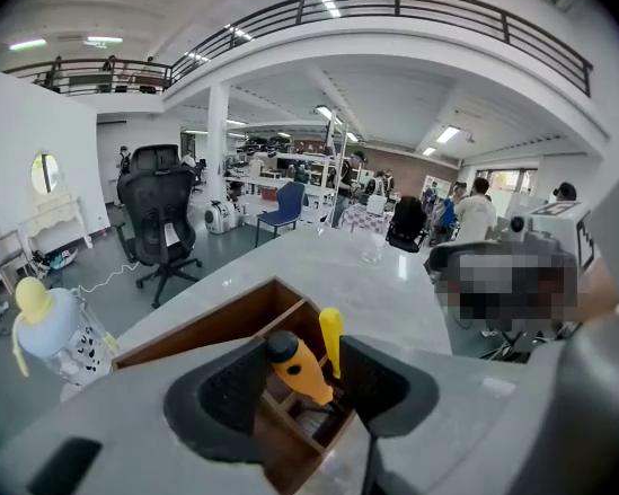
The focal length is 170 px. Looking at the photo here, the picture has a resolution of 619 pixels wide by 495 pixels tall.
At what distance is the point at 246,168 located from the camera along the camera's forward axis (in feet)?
9.028

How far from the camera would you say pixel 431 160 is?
432.0 centimetres

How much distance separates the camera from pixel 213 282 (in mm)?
429

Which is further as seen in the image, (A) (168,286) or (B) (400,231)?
(B) (400,231)

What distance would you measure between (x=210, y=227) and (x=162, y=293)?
1340 millimetres

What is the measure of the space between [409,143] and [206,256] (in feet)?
20.674

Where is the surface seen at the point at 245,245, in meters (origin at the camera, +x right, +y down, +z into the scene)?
(-0.883, -0.034, 2.242)

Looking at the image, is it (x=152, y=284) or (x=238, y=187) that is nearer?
(x=152, y=284)

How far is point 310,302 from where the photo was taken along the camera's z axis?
186 mm

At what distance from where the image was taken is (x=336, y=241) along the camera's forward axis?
0.810 m

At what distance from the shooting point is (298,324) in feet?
0.647

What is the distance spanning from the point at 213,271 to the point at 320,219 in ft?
5.444

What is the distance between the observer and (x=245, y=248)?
85.12 inches

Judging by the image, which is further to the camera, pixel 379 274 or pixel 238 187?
pixel 238 187

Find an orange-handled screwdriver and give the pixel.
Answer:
(300, 370)

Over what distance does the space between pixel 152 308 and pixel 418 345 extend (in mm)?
1701

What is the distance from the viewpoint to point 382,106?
2.972 meters

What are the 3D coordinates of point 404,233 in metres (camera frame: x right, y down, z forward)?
(1.676, -0.246, 2.801)
